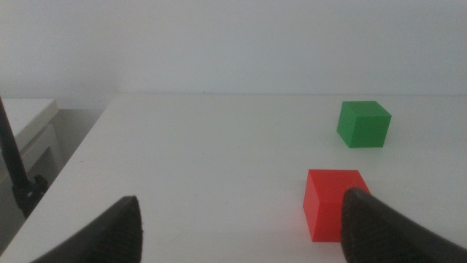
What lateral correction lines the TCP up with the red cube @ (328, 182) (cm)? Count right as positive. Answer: 9.0
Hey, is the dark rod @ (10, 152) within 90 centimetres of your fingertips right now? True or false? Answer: true
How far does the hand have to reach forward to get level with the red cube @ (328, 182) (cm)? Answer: 18.6
